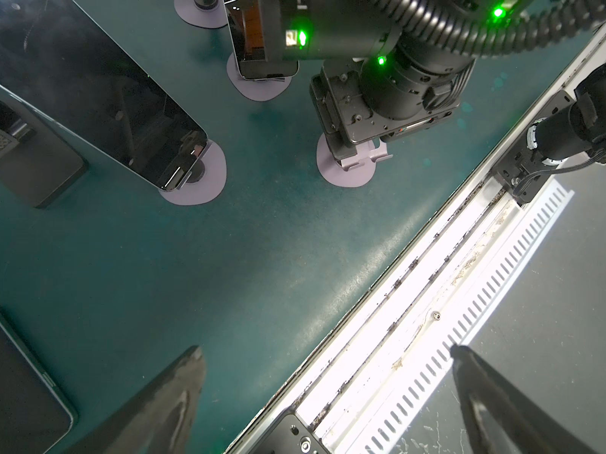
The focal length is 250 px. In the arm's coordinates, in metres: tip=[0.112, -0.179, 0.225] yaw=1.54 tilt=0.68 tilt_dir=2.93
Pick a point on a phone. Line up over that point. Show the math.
Phone: pixel (256, 63)
Going straight down, the gripper lands at: (297, 301)
Error right in the picture ≈ -0.054 m
Error up in the picture ≈ 0.251 m
Picture right, in the arm's axes = (cos(yaw), sin(yaw)) = (cos(1.54), sin(1.54)) = (0.031, 1.000)
Picture up, in the arm's axes = (-sin(yaw), cos(yaw)) = (-1.000, 0.031)
Move = error right × picture right + error up × picture up = -0.054 × (0.031, 1.000) + 0.251 × (-1.000, 0.031) = (-0.253, -0.046) m
Target = tip + move = (0.112, -0.179) + (-0.253, -0.046) = (-0.141, -0.225) m
Distance to move = √((-0.253)² + (-0.046)²) = 0.257 m
Lined up before moving (within 0.02 m)? 0.257 ≥ 0.02, so no
